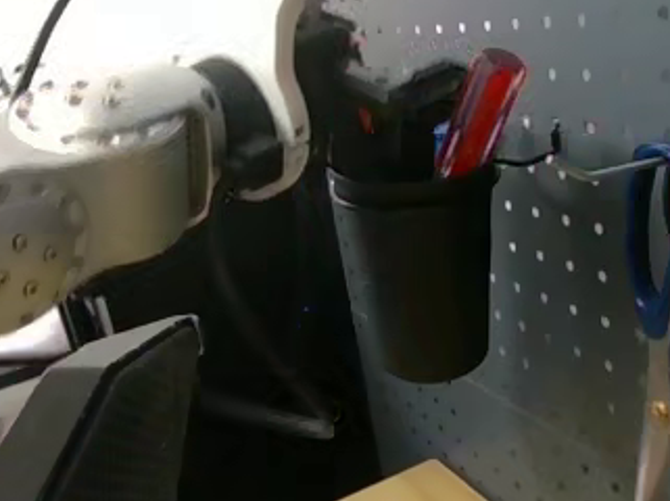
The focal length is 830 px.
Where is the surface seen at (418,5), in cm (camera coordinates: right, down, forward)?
(5.0, -14.2, 47.5)

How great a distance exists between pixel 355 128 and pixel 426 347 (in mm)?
124

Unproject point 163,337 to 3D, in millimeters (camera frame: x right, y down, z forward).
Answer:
(-20, 10, 98)

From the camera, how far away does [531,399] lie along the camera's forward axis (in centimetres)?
48.8

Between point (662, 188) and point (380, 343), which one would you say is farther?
point (380, 343)

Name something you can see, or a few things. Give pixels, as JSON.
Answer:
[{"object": "black cup", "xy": [412, 270]}]

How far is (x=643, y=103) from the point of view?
0.324 metres

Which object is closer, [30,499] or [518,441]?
[30,499]

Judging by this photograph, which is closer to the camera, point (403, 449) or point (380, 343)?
point (380, 343)

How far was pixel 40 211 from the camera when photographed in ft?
0.806

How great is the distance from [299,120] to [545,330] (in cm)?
21.6

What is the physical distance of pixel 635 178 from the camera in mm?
307

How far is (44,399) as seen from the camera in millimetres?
81

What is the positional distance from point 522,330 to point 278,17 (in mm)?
259

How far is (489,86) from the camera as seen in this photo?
1.139ft

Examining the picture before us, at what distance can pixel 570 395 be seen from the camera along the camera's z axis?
44.4 cm

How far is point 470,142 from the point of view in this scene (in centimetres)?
35.9

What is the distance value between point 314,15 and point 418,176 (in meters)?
0.094
